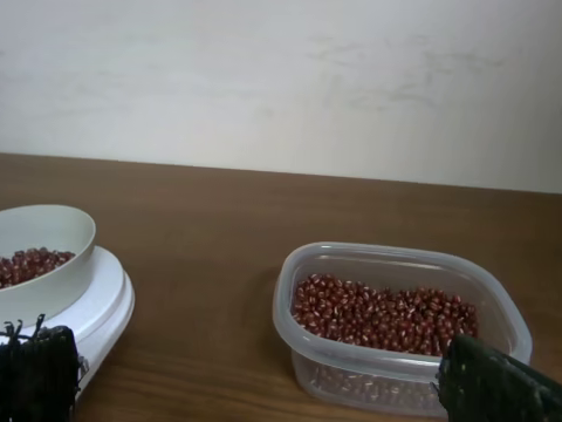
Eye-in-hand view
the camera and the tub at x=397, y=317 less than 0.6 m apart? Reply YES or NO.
YES

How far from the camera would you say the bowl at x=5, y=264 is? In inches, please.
12.0 in

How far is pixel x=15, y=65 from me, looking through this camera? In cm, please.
59.7 cm

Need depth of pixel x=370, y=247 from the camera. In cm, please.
31.5 cm

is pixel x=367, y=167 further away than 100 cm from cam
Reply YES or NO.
NO

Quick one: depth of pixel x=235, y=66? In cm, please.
56.6 cm

